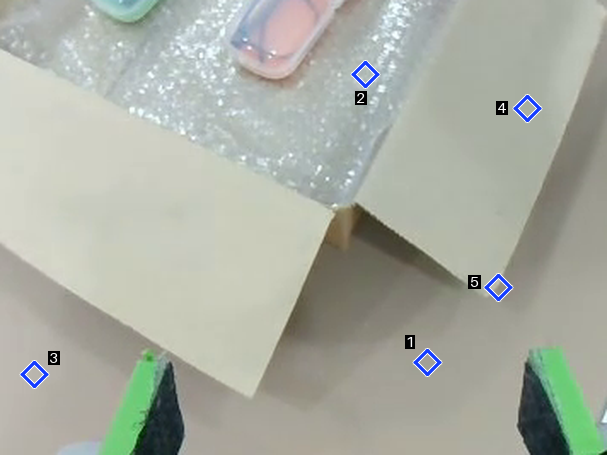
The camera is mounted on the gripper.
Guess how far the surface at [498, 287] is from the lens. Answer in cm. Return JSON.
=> {"result_cm": 41.1}
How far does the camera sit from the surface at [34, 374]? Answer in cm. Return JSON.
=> {"result_cm": 42.4}
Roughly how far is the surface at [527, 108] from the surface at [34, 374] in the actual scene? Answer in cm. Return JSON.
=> {"result_cm": 39.4}
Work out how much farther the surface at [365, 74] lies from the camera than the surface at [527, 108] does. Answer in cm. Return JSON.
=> {"result_cm": 6.8}
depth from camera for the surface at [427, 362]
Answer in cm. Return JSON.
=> {"result_cm": 40.4}
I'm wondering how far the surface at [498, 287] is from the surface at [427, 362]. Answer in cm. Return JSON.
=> {"result_cm": 7.2}
